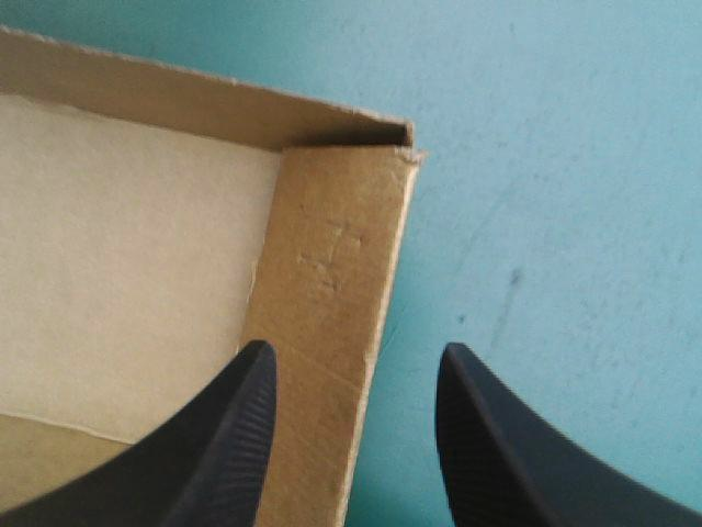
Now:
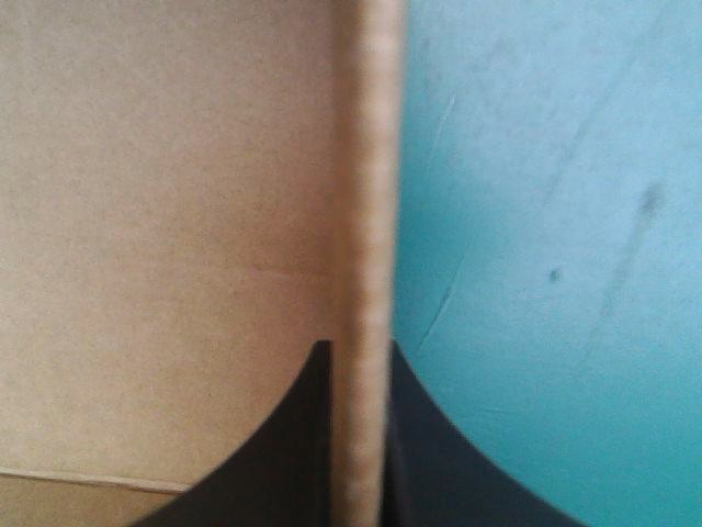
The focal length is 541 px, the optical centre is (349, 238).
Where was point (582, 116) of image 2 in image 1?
[474, 228]
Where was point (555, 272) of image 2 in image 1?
[462, 318]
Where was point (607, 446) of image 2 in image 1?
hidden
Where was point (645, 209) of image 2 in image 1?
[511, 282]
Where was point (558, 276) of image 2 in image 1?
[464, 320]
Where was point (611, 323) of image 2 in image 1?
[497, 353]
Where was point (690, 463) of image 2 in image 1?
hidden
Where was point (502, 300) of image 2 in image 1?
[432, 335]
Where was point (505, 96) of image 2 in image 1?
[432, 214]
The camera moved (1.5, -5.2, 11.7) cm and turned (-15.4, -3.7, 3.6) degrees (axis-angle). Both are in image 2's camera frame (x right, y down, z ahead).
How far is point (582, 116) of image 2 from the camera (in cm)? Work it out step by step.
Match in image 1: (474, 228)
Lens distortion: small
Without the rotation = (474, 228) rotated by (15.4, 3.7, -3.6) degrees = (512, 67)
Shift in x = 512 - 582 = -70 px
Pixels from centre = 512 - 349 = 163 px
Depth = (focal length × move right - pixels from centre × move ahead) / shift = (541 × 1.5 - 163 × 11.7) / (-70) = (811.5 - 1907.1) / (-70) = -1095.6 / (-70) = 15.7 cm
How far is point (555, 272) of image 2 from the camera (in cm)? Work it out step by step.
Match in image 1: (462, 318)
Lens distortion: small
Without the rotation = (462, 318) rotated by (15.4, 3.7, -3.6) degrees = (499, 163)
Shift in y = 163 - 272 = -109 px
Pixels from centre = 163 - 238 = -75 px
Depth = (focal length × move down - pixels from centre × move ahead) / shift = (541 × (-5.2) - (-75) × 11.7) / (-109) = (-2813.2 - (-877.5)) / (-109) = -1935.7 / (-109) = 17.8 cm
